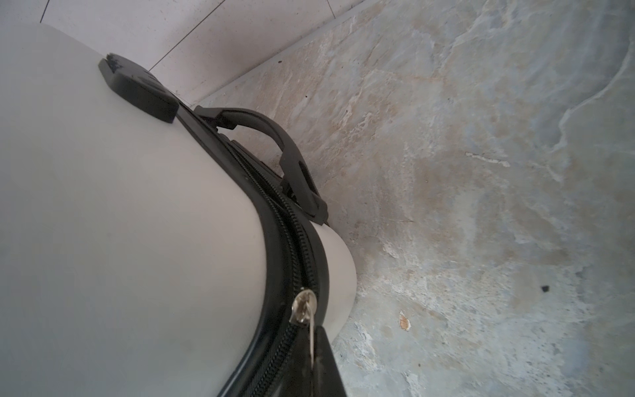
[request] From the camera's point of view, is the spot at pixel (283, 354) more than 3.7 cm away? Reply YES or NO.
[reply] YES
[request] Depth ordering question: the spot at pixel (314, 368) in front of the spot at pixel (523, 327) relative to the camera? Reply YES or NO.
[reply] YES
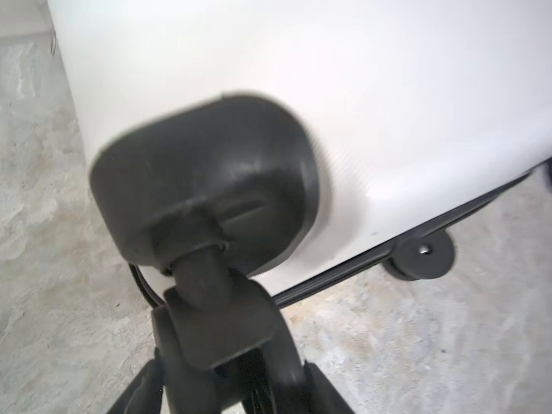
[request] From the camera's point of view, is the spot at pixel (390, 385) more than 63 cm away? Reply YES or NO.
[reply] NO
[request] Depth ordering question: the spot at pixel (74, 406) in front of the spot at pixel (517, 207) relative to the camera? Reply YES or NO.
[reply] YES
